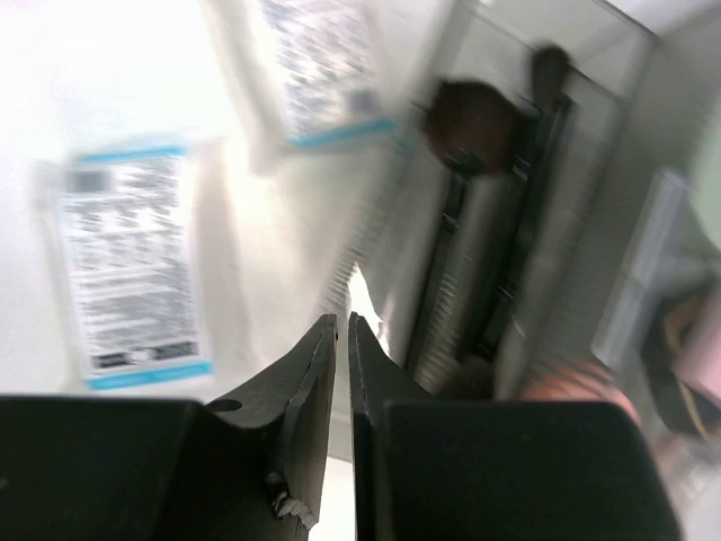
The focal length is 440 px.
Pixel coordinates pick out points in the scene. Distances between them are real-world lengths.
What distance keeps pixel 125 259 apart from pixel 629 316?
223 mm

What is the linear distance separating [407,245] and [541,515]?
27.0cm

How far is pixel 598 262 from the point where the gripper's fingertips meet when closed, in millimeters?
108

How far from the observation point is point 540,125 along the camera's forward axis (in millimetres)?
240

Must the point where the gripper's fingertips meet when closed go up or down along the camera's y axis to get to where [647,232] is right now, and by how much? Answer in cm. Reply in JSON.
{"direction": "up", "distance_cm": 3.2}

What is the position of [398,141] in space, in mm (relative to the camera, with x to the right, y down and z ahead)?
(24, -89, 290)

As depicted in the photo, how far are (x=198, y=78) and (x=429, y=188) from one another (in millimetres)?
159

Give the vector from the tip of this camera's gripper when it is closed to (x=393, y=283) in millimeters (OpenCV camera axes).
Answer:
(28, -12, 146)

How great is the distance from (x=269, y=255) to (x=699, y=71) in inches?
8.92

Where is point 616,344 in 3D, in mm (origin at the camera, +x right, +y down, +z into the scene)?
(87, 23, 148)

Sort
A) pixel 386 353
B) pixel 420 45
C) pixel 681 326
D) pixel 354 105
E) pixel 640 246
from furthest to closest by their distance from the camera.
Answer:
pixel 420 45 > pixel 354 105 > pixel 681 326 > pixel 640 246 > pixel 386 353

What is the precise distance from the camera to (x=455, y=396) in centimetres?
23.4

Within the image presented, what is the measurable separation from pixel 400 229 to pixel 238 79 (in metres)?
0.14

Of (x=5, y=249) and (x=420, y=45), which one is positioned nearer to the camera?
(x=5, y=249)

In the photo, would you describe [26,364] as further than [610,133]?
Yes

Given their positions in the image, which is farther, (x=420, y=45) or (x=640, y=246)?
(x=420, y=45)

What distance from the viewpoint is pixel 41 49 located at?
24.4cm

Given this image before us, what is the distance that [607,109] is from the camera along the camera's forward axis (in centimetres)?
20.5

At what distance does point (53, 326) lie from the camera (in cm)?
25.4

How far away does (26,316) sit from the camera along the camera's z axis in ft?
0.82

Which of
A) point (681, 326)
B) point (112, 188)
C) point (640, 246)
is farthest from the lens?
point (112, 188)

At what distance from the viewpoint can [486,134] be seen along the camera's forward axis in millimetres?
231

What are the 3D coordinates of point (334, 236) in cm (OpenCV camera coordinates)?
(-1.7, -2.6, 28.5)

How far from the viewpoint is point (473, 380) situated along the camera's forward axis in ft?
0.75

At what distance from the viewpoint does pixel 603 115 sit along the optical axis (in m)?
0.21

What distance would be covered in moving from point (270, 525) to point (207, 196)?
0.745ft

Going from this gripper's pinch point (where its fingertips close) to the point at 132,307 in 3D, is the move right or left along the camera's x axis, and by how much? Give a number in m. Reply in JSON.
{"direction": "left", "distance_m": 0.111}
